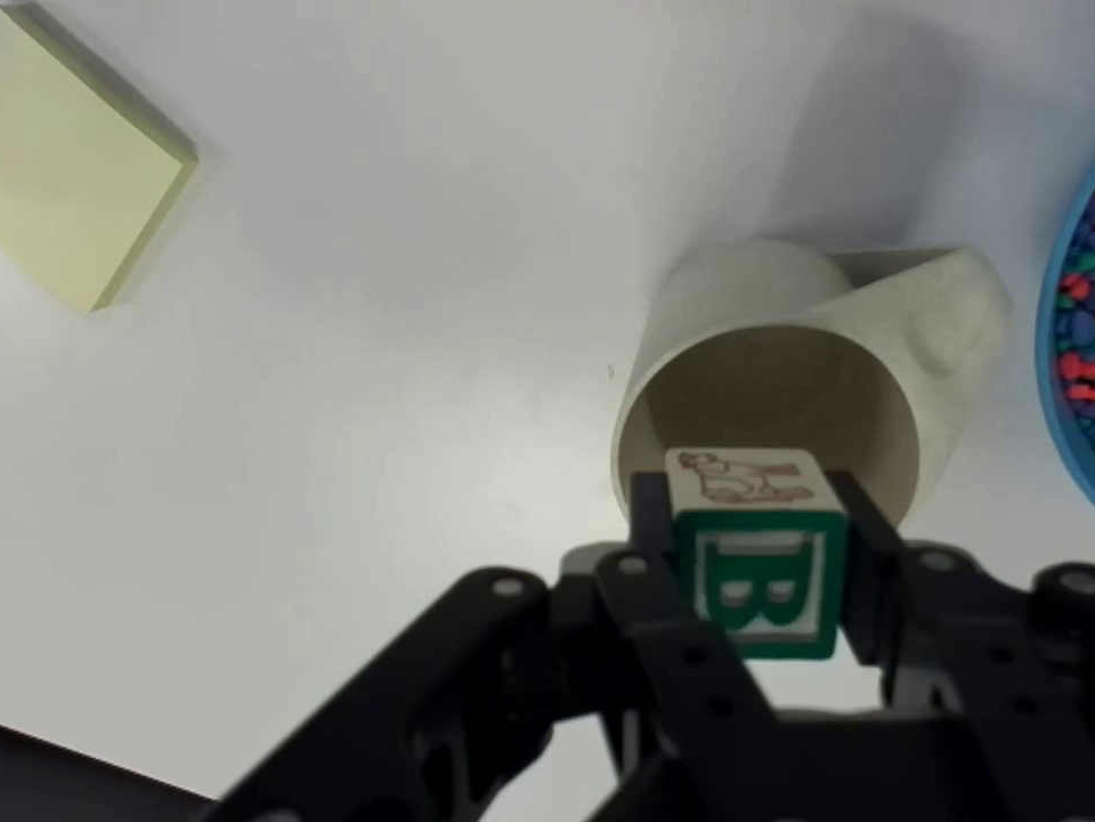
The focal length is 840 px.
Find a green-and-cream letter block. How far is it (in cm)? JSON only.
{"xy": [763, 582], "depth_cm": 14.9}
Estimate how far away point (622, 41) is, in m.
0.268
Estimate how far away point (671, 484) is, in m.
0.158
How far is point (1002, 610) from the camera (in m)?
0.117
